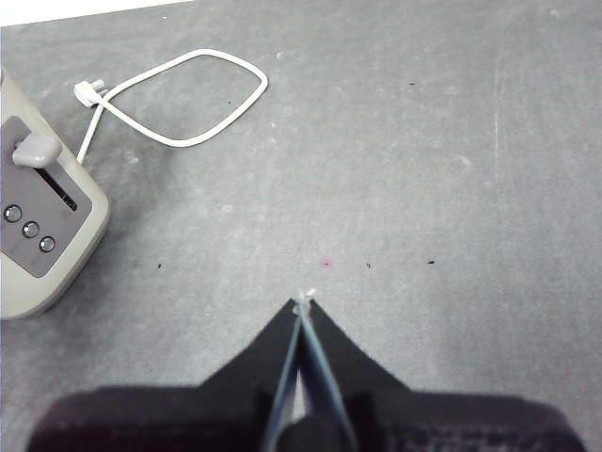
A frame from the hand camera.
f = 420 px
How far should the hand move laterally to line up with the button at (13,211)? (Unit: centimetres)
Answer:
Left: 22.0 cm
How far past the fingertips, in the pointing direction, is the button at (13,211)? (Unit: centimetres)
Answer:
Approx. 18.6 cm
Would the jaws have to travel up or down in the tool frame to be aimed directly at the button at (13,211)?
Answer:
Down
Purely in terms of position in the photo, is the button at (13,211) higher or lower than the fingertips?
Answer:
Higher
